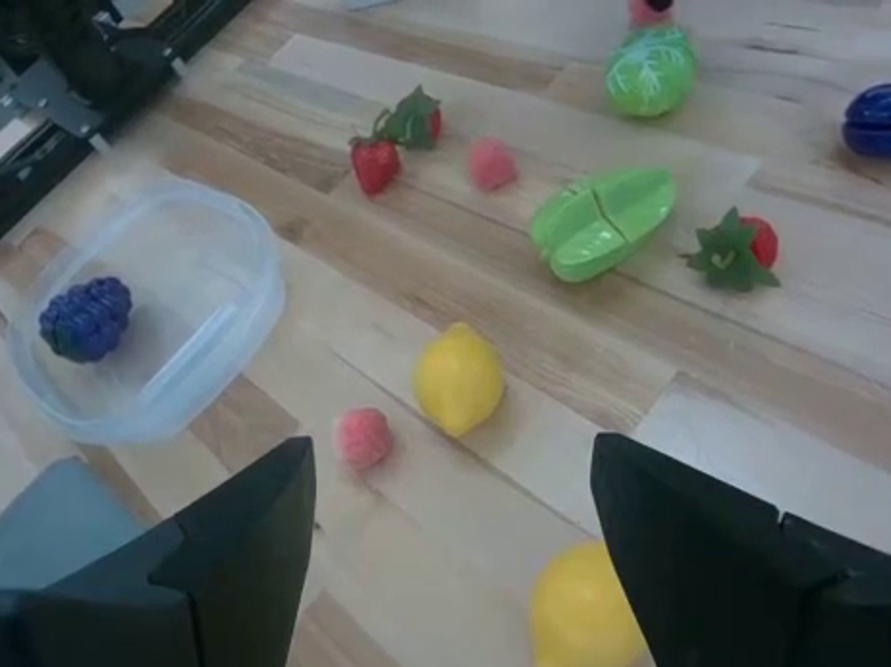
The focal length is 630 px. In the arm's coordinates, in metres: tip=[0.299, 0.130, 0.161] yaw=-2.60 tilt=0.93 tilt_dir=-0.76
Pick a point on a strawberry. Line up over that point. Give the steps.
Strawberry: pixel (378, 164)
Where the gripper would land: (557, 593)
Offset right in the image ≈ -0.085 m
Offset up in the image ≈ 0.270 m
Image right, in the arm's axes = (cos(yaw), sin(yaw)) = (cos(-2.60), sin(-2.60)) = (-0.857, -0.516)
Image up, in the arm's axes = (-sin(yaw), cos(yaw)) = (0.516, -0.857)
Move = offset right × image right + offset up × image up = -0.085 × (-0.857, -0.516) + 0.270 × (0.516, -0.857) = (0.212, -0.188) m
New position = tip + move = (0.299, 0.130) + (0.212, -0.188) = (0.511, -0.058) m
Distance to move = √(0.212² + (-0.188)²) = 0.283 m
Already lined up (within 0.02 m)? 0.283 ≥ 0.02, so no
